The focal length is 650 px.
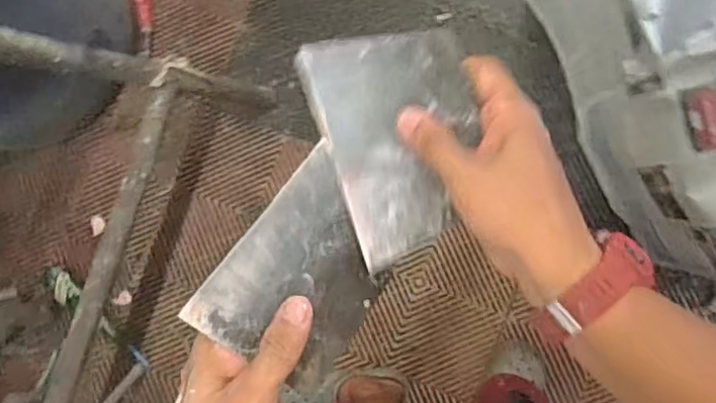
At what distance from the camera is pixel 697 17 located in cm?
65.7

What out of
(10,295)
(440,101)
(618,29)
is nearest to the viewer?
(440,101)

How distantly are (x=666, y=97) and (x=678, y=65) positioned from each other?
0.036 m

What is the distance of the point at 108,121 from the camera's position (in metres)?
1.547

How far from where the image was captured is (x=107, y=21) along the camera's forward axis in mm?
1344

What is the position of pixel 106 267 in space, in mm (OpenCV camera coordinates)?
(-468, 122, 1214)

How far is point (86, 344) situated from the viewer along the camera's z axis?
3.989 feet

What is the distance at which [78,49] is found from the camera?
1.068 metres

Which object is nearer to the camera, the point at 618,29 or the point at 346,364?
the point at 618,29

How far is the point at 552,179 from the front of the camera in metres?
0.379

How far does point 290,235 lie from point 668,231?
566 millimetres

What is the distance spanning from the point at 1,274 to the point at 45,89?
447 millimetres

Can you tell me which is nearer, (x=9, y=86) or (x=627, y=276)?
(x=627, y=276)

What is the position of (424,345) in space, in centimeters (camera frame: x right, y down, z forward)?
(14.8, 32.2, 145.4)

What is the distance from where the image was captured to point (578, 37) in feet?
3.312

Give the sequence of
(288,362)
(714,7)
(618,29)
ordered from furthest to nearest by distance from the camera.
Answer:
(618,29)
(714,7)
(288,362)

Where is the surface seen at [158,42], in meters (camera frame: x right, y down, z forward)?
(-0.472, -0.375, 1.541)

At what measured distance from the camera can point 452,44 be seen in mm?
422

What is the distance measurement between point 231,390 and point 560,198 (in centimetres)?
21.3

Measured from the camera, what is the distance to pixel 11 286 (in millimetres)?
1511

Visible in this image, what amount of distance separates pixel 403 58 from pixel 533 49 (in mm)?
1170

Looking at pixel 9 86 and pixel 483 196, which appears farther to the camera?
pixel 9 86

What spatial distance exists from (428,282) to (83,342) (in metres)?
0.708
